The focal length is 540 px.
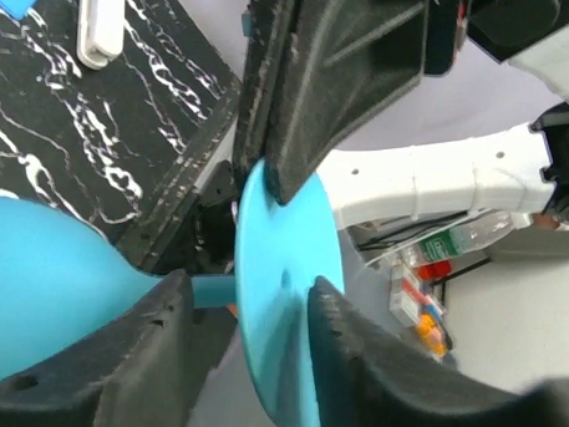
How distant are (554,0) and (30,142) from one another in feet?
1.254

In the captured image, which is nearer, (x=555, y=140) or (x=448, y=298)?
(x=555, y=140)

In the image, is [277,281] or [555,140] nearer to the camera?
[277,281]

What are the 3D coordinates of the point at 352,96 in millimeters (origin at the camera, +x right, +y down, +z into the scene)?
(21, -36, 166)

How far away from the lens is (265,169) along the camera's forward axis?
13.1 centimetres

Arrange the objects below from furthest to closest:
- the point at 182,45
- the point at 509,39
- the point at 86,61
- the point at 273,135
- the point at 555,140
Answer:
1. the point at 182,45
2. the point at 86,61
3. the point at 555,140
4. the point at 509,39
5. the point at 273,135

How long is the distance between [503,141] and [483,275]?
9.398ft

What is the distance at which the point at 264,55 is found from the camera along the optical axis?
13.3 centimetres

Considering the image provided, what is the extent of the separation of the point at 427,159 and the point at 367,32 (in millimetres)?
328

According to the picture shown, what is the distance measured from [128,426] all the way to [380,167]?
41.1 cm

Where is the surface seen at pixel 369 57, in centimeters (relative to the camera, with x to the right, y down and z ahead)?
(2.6, -4.9, 17.0)

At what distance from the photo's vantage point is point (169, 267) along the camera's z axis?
1.715 feet

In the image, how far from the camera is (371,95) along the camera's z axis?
0.169 meters

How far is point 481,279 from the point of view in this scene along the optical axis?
312.1 cm

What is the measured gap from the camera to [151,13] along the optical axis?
2.018 feet

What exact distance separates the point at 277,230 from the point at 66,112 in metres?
0.399

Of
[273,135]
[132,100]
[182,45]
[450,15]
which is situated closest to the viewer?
[273,135]

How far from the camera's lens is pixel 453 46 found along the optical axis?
0.574ft

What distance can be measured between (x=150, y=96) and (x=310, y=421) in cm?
48.8

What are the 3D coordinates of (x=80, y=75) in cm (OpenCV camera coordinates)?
(-19.4, -13.1, 50.0)

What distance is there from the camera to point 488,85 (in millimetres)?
686

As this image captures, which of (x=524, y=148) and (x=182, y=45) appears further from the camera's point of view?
(x=182, y=45)

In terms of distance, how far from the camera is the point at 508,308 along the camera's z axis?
113.70 inches
